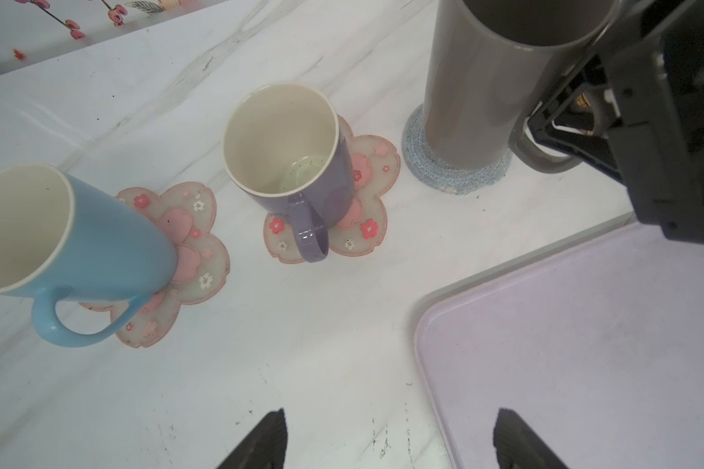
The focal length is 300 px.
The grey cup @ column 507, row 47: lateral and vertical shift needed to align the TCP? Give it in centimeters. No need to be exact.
5 cm to the right, 11 cm up.
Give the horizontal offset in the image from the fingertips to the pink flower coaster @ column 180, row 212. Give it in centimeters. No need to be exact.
21 cm to the left.
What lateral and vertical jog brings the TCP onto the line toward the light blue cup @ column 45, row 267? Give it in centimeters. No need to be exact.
21 cm to the left, 0 cm up.
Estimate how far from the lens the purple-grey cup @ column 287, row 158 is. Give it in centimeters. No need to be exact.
29 cm.
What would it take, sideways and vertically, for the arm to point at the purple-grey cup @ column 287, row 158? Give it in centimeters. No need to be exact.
10 cm to the left, 4 cm up.
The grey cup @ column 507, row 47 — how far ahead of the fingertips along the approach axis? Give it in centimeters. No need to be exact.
9 cm.
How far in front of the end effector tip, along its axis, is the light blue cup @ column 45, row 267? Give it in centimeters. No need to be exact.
10 cm.
